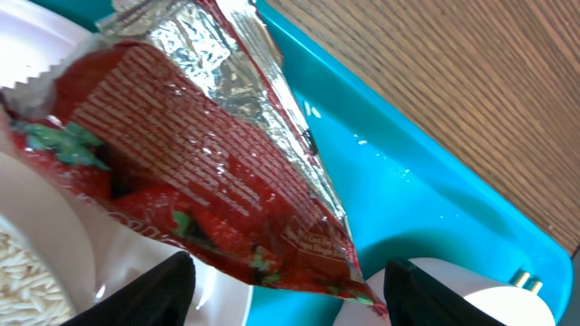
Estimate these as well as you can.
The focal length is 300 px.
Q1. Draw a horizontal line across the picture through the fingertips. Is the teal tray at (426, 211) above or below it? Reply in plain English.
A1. In the picture, the teal tray at (426, 211) is above the fingertips.

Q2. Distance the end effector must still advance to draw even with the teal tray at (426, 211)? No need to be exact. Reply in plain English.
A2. It's 6 cm.

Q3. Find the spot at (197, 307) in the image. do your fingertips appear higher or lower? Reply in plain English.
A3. In the image, the fingertips appear higher than the spot at (197, 307).

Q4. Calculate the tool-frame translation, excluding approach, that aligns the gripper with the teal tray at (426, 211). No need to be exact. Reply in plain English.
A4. The sideways and vertical offset from the gripper's axis to the teal tray at (426, 211) is 8 cm right and 2 cm down.

